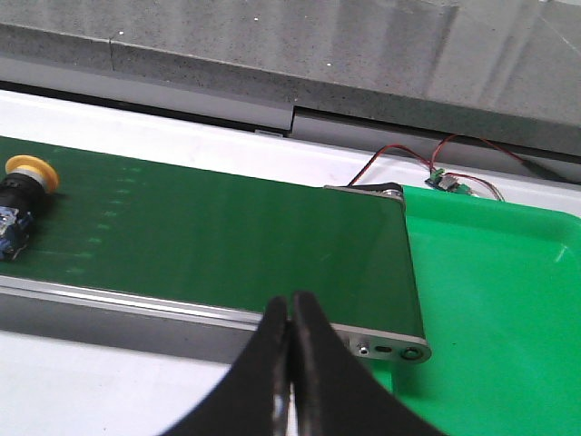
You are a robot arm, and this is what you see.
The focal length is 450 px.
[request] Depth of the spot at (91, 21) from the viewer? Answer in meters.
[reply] Estimated at 0.557 m.
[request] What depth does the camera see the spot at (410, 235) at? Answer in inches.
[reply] 19.1 in from the camera.
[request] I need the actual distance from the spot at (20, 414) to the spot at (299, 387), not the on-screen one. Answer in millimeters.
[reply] About 293 mm, straight-line.
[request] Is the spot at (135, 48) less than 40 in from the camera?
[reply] yes
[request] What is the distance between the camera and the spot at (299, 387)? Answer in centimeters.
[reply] It's roughly 8.9 cm from the lens.
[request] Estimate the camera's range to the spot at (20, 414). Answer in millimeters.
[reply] Approximately 297 mm.
